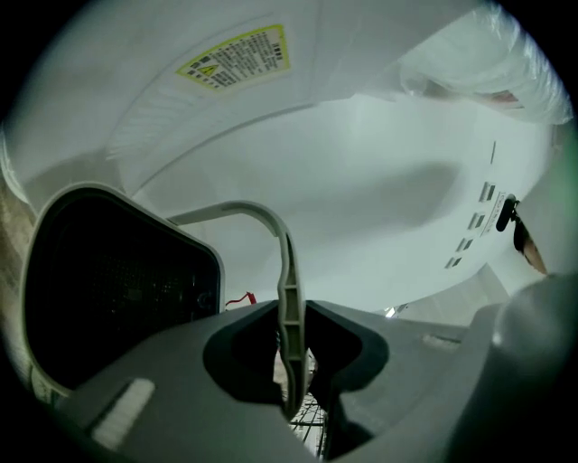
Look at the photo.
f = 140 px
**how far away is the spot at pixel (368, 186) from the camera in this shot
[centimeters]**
28.1

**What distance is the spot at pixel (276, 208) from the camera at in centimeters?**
33.3

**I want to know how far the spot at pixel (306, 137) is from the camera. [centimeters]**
23.2

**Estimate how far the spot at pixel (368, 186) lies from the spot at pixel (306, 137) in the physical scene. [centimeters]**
17.5

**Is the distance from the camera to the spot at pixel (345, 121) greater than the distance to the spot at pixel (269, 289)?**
No.

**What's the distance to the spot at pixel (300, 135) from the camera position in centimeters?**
23.1

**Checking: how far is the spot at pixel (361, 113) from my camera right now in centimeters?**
19.3

